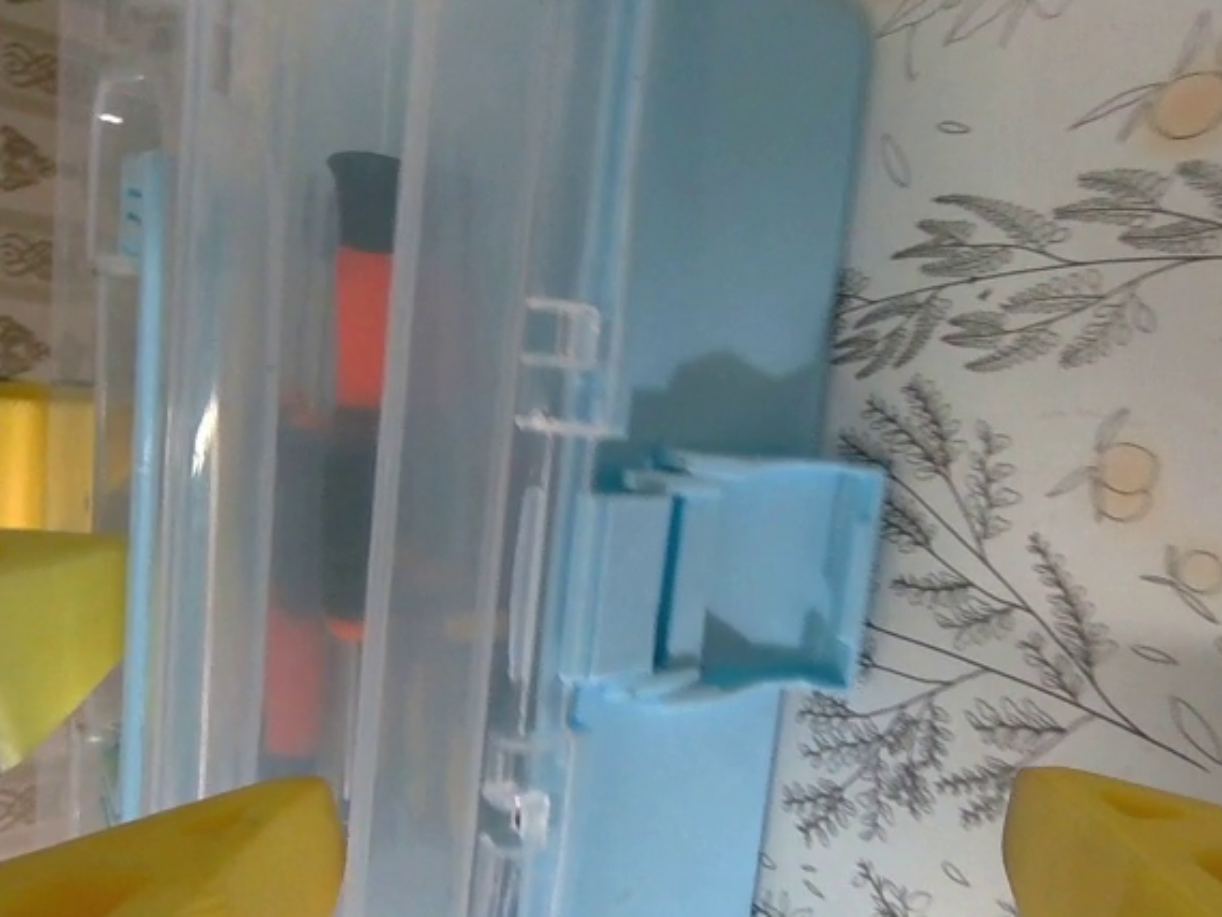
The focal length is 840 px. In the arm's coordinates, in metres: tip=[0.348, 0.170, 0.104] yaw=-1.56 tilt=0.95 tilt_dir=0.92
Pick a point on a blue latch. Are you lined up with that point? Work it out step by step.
Blue latch: pixel (733, 570)
Going straight down, the gripper lands at: (1032, 708)
Error right in the image ≈ -0.041 m
Error up in the image ≈ 0.026 m
Image right, in the arm's axes = (cos(yaw), sin(yaw)) = (cos(-1.56), sin(-1.56)) = (0.011, -1.000)
Image up, in the arm's axes = (-sin(yaw), cos(yaw)) = (1.000, 0.011)
Move = error right × image right + error up × image up = -0.041 × (0.011, -1.000) + 0.026 × (1.000, 0.011) = (0.026, 0.041) m
New position = tip + move = (0.348, 0.170) + (0.026, 0.041) = (0.374, 0.211) m
Distance to move = √(0.026² + 0.041²) = 0.049 m
Lined up (within 0.02 m)? 0.049 ≥ 0.02, so no
